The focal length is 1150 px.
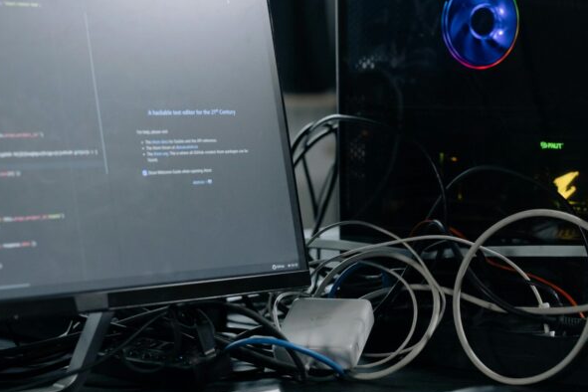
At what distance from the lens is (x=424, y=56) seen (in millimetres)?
1237

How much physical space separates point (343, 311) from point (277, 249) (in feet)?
0.37

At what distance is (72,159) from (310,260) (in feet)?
1.40

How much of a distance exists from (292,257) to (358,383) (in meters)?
0.13

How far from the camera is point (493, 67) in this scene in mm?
1182

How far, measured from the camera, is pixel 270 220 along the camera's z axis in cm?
100

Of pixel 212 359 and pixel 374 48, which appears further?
pixel 374 48

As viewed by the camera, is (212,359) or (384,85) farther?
(384,85)

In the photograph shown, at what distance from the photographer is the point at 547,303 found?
3.57 feet

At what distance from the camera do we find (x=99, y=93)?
36.8 inches

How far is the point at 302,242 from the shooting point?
1.01 meters

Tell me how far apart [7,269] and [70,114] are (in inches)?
5.3

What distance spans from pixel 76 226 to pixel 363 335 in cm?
30

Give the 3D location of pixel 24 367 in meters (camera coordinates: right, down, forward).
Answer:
(-0.24, 0.15, 1.04)

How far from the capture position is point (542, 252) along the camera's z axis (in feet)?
3.67

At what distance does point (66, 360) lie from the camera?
1047mm

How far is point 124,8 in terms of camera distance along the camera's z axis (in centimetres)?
96

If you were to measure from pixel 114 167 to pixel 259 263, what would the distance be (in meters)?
0.15

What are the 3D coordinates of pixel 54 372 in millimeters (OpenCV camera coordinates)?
(-206, 152, 998)

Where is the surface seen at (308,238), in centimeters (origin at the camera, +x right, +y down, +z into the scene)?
(2, 5, 134)

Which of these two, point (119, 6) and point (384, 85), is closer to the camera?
point (119, 6)
